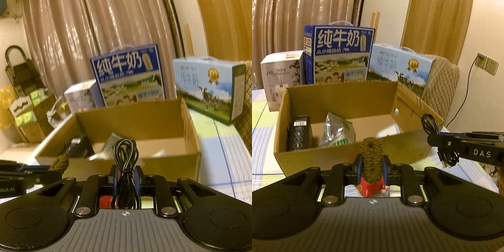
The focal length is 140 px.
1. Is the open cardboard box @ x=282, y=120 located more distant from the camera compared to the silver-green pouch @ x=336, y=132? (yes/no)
no
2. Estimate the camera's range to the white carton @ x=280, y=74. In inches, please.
about 13.5in
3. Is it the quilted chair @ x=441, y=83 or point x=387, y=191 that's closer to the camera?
point x=387, y=191
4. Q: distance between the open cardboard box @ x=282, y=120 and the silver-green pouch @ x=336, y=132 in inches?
about 5.2in
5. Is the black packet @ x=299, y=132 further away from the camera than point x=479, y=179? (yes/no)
no
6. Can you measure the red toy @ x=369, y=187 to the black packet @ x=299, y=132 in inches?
about 7.0in
